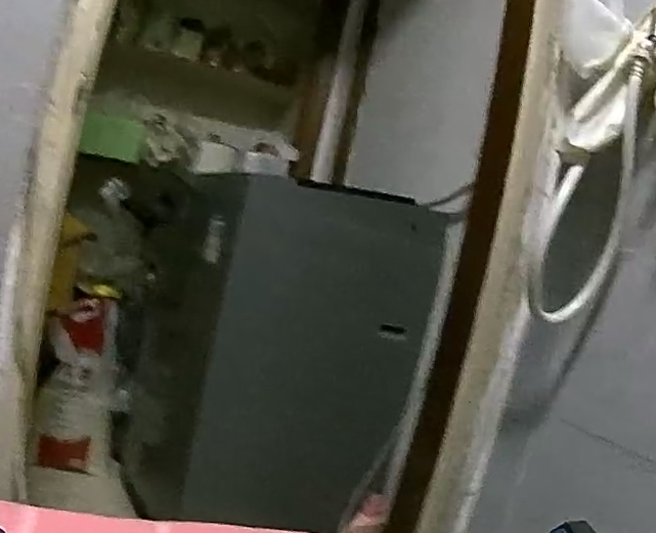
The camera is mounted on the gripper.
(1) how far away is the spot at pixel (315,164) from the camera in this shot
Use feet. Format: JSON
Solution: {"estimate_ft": 6.8}
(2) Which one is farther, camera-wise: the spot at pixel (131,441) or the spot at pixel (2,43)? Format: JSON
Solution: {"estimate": "spot at pixel (131,441)"}
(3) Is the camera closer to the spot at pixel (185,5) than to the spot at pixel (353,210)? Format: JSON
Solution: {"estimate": false}
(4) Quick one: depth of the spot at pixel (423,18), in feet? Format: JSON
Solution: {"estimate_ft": 5.7}
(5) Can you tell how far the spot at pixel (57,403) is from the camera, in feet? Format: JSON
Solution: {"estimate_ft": 5.0}
